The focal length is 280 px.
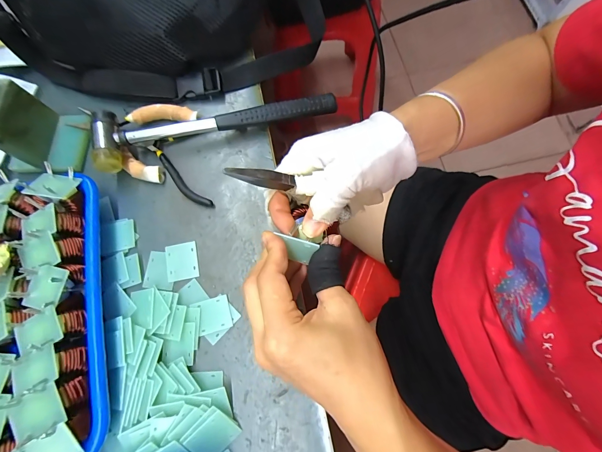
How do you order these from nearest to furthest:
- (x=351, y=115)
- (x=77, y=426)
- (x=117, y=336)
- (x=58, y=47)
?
(x=77, y=426) < (x=117, y=336) < (x=58, y=47) < (x=351, y=115)

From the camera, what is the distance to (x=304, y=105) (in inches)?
11.62

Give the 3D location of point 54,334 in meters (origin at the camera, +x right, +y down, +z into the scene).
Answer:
(-0.191, 0.084, 0.219)

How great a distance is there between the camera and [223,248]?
0.275m

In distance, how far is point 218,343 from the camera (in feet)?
0.820

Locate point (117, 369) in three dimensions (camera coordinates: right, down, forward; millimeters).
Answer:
(-154, 121, 238)

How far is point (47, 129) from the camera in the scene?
0.999 feet

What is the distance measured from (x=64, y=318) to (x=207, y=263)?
0.118 meters

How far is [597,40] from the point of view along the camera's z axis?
20.1 cm

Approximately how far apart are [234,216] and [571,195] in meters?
0.273

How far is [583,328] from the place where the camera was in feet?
0.609

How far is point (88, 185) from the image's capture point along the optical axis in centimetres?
27.2

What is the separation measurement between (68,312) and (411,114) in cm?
32.1

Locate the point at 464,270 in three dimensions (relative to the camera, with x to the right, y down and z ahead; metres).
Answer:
(0.178, 0.048, 0.306)

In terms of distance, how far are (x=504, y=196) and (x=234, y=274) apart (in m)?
0.301

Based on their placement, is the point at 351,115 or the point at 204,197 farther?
the point at 351,115

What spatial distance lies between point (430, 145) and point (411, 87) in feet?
4.110

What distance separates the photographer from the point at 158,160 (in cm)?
30.0

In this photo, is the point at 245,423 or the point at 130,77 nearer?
the point at 245,423

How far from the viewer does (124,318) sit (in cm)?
25.3

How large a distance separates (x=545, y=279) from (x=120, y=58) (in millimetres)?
452

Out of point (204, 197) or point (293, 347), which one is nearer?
point (293, 347)

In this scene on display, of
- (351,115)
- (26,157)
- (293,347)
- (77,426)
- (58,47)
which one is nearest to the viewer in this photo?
(293,347)
